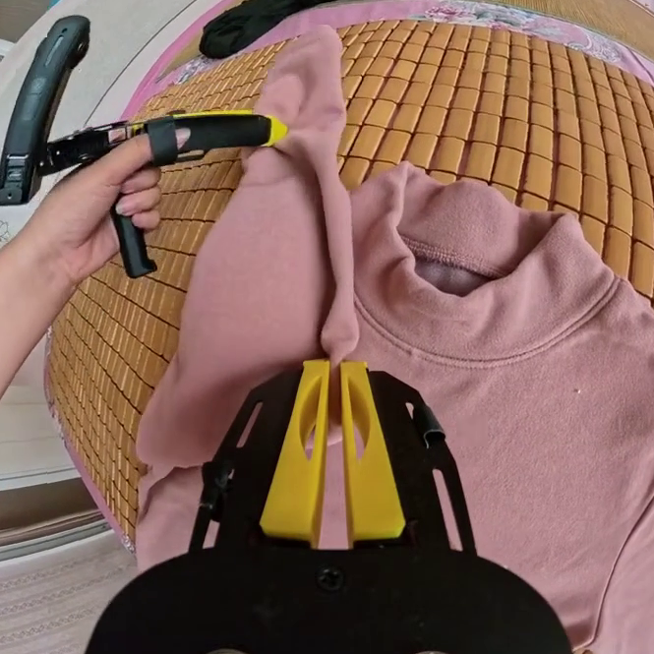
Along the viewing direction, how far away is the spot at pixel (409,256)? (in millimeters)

152 mm

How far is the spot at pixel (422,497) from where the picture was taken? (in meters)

0.059 m

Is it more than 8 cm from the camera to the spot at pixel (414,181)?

Yes

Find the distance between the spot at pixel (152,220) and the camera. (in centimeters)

18.6 cm

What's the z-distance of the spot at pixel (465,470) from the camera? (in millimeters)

141 mm

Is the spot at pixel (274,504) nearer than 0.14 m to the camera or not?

Yes

